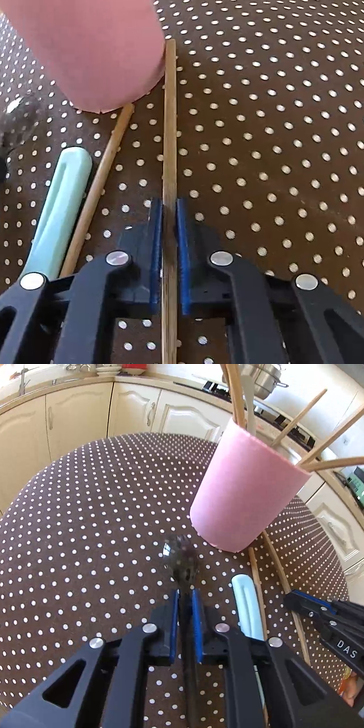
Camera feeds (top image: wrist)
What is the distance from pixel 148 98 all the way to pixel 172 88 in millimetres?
17

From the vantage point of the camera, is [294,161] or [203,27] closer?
[294,161]

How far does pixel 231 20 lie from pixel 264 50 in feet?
0.137

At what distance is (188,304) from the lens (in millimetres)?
69

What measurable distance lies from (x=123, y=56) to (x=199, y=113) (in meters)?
0.054

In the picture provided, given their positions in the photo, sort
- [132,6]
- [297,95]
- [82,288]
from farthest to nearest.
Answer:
[297,95], [132,6], [82,288]

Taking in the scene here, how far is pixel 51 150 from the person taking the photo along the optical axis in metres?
0.164

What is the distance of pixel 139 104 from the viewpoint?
0.164m

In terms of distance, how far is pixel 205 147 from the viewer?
0.484 feet

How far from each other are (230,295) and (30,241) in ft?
0.418

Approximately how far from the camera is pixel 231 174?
139 millimetres

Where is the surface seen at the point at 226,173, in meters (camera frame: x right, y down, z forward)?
(0.023, -0.004, 0.140)

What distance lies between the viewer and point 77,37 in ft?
0.376

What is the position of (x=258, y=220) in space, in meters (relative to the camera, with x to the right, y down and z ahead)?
(0.037, 0.019, 0.129)

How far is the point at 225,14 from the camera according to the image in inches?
7.09

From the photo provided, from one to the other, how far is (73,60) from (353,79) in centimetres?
17.2

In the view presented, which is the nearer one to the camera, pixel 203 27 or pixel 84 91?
pixel 84 91

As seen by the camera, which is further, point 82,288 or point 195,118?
point 195,118

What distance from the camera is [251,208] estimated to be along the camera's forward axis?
0.132m

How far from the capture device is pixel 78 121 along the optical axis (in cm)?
16.8

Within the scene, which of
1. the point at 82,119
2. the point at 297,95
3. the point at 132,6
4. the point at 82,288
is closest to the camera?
the point at 82,288

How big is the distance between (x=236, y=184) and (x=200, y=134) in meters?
0.035

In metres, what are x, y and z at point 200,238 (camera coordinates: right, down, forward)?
(0.006, 0.020, 0.094)
